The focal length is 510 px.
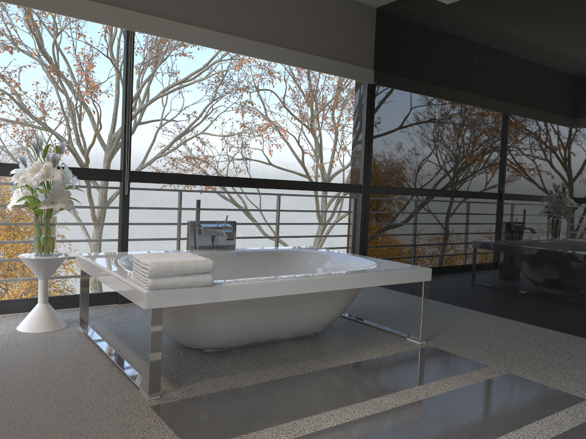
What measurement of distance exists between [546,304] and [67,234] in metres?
4.52

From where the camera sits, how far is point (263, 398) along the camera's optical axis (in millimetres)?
2377

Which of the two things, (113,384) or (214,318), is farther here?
(214,318)

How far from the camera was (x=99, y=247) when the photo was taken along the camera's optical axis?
639 inches

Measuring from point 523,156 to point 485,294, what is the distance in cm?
121

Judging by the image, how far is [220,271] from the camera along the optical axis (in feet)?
12.2

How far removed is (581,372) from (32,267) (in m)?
3.42

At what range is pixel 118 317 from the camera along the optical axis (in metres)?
3.70

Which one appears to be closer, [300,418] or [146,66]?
[300,418]

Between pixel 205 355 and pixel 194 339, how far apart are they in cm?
15

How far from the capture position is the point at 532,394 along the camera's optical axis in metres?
2.58

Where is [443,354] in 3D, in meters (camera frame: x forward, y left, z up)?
(3.17, -0.94, -0.88)

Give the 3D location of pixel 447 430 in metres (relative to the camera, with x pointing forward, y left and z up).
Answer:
(2.14, -0.65, -0.91)

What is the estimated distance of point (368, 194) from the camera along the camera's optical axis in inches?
219

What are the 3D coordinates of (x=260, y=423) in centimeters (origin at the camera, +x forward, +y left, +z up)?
(213, 14, -88)

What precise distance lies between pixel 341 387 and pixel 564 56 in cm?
304

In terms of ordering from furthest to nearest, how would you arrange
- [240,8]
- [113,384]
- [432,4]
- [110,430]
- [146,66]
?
[146,66], [432,4], [240,8], [113,384], [110,430]

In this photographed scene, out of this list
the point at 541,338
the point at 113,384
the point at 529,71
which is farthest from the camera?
the point at 529,71

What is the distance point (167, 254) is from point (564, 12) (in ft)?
11.3

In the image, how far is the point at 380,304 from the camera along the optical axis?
4.52 metres

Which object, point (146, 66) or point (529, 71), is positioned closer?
point (529, 71)

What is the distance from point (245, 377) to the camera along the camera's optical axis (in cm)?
263

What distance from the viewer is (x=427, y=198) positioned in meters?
4.90
